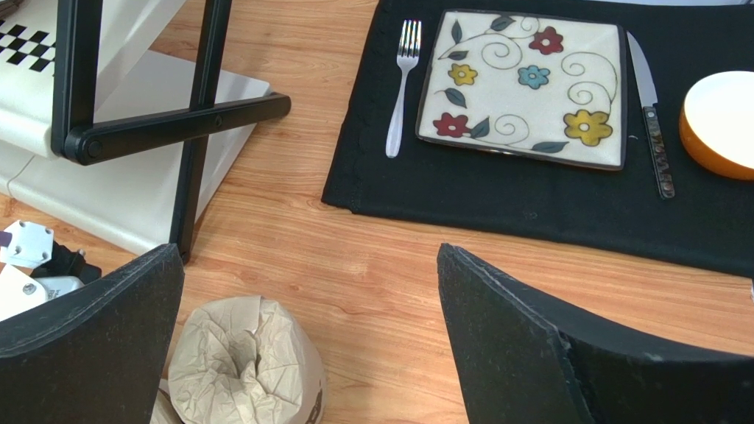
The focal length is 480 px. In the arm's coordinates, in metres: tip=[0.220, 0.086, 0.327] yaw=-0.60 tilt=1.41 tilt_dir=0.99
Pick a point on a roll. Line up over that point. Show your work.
Roll: at (245, 367)
Going straight down, the gripper lands at: (350, 397)
Error right in the picture ≈ -0.071 m
Error up in the picture ≈ 0.007 m
Picture right, in the arm's axes = (cos(yaw), sin(yaw)) = (cos(-0.60), sin(-0.60)) = (0.825, -0.565)
Picture up, in the arm's axes = (-sin(yaw), cos(yaw)) = (0.565, 0.825)
Move = error right · picture right + error up · picture up = -0.071 · (0.825, -0.565) + 0.007 · (0.565, 0.825) = (-0.055, 0.046) m
New position = tip + move = (0.220, 0.086) + (-0.055, 0.046) = (0.165, 0.132) m
Distance to move = √((-0.055)² + 0.046²) = 0.072 m
Lined up already (within 0.02 m)? 0.072 ≥ 0.02, so no
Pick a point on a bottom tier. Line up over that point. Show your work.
Bottom tier: at (111, 198)
Going straight down, the gripper lands at: (350, 397)
Error right in the picture ≈ -0.256 m
Error up in the picture ≈ 0.206 m
Picture right, in the arm's axes = (cos(yaw), sin(yaw)) = (cos(-0.60), sin(-0.60)) = (0.825, -0.565)
Picture up, in the arm's axes = (-sin(yaw), cos(yaw)) = (0.565, 0.825)
Move = error right · picture right + error up · picture up = -0.256 · (0.825, -0.565) + 0.206 · (0.565, 0.825) = (-0.095, 0.315) m
New position = tip + move = (0.220, 0.086) + (-0.095, 0.315) = (0.125, 0.401) m
Distance to move = √((-0.095)² + 0.315²) = 0.329 m
Lined up already (within 0.02 m)? 0.329 ≥ 0.02, so no
